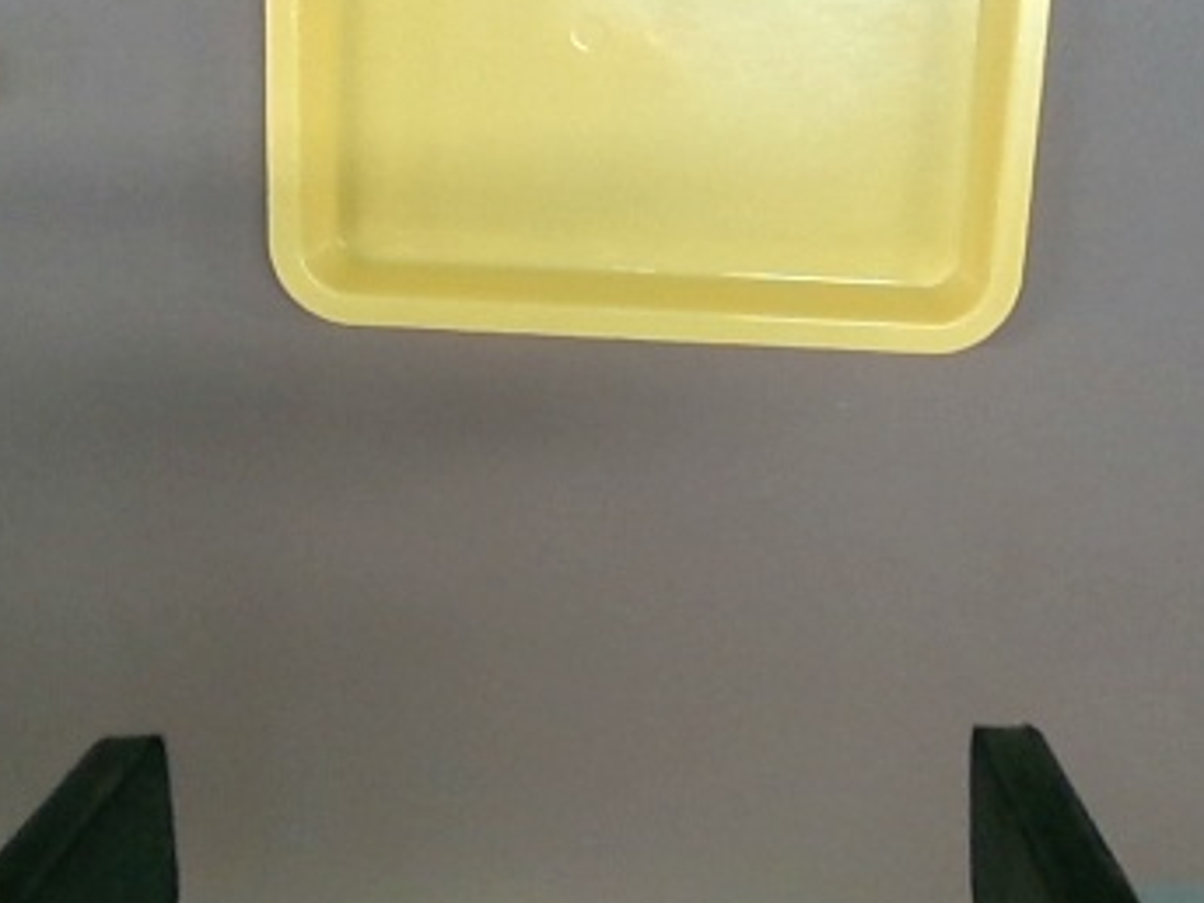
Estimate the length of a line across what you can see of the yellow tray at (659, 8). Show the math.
Real size ≈ 32.9 cm
Edges: (267, 9), (1043, 43)
Size in the image = √((1043 - 267)² + (43 - 9)²) = 777 px
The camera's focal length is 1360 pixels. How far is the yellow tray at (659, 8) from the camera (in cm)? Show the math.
Distance from the camera = focal length · real size / size in the image = 1360 · 32.9 / 777 = 57.6 cm
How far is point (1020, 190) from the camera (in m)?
0.584
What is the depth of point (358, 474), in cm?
64.9
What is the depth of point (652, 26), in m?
0.601
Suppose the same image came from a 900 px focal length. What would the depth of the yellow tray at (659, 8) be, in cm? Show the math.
Distance from the camera = focal length · real size / size in the image = 900 · 32.9 / 777 = 38.1 cm
